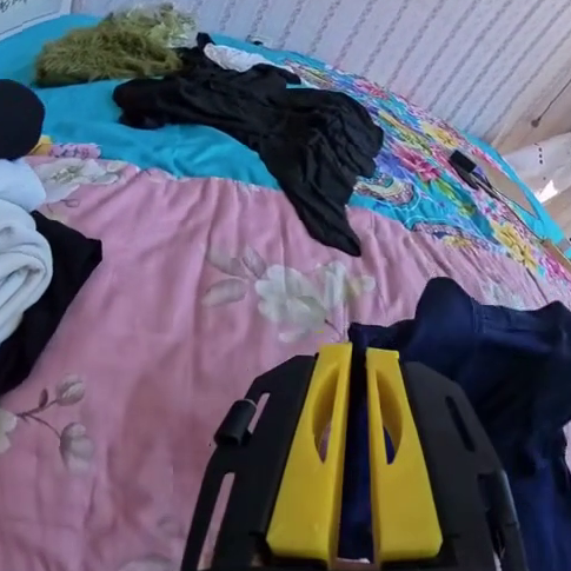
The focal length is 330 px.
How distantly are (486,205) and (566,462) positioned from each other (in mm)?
789

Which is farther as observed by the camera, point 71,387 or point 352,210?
point 352,210

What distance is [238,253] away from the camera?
0.404 m

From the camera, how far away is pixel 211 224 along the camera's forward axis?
428mm

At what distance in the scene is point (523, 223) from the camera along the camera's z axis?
96.3cm

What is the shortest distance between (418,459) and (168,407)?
24.1cm

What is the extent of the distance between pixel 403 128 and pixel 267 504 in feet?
3.989

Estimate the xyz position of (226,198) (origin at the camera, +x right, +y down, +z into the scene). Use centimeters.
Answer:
(-8.7, -12.5, 47.8)

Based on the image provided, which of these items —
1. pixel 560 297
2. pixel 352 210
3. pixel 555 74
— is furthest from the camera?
pixel 555 74

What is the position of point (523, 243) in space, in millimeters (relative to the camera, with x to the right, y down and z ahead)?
(700, -156, 826)

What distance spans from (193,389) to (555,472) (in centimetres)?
47.4

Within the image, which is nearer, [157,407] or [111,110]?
[157,407]

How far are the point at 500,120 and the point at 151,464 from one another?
84.43 inches

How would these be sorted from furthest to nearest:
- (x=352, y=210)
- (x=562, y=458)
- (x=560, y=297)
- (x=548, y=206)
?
(x=548, y=206) > (x=560, y=297) > (x=352, y=210) > (x=562, y=458)

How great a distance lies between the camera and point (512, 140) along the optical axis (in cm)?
160.7

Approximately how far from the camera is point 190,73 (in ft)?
2.225

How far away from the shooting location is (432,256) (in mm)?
566

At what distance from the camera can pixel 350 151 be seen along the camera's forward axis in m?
0.699

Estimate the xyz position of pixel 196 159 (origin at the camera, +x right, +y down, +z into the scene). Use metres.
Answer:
(-0.151, -0.205, 0.529)

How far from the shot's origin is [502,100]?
143.3 centimetres

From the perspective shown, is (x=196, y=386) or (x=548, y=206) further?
(x=548, y=206)

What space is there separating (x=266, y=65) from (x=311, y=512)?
3.663 feet

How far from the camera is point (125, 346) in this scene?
28.4 cm
